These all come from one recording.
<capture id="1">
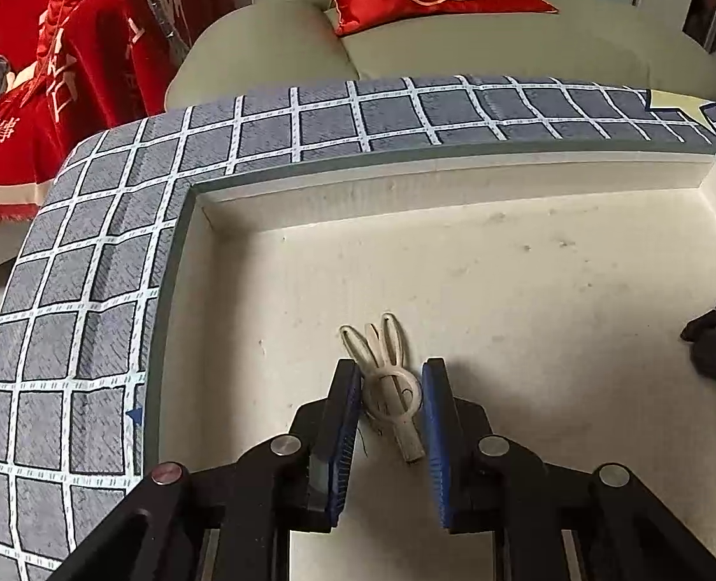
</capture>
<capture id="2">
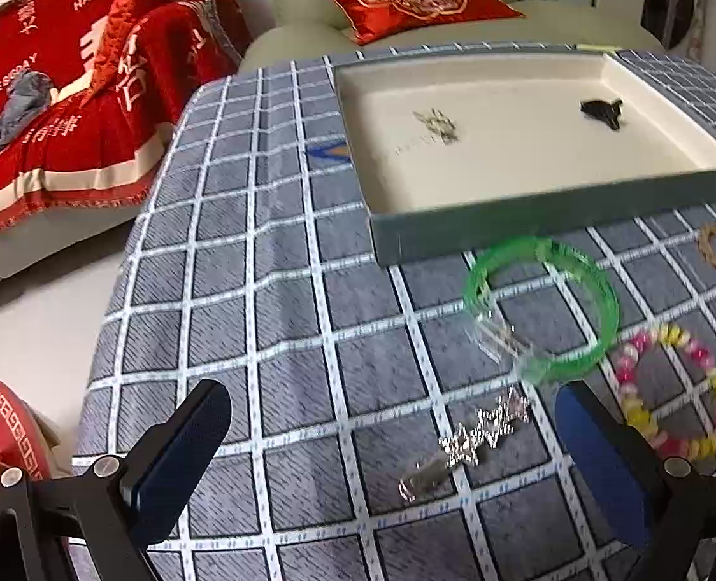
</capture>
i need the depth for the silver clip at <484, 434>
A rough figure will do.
roughly 14 cm
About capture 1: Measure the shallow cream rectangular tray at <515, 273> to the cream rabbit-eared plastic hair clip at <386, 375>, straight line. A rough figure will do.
roughly 7 cm
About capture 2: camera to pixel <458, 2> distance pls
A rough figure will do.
roughly 72 cm
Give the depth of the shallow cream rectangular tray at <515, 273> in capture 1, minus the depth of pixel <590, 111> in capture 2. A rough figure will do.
-11 cm
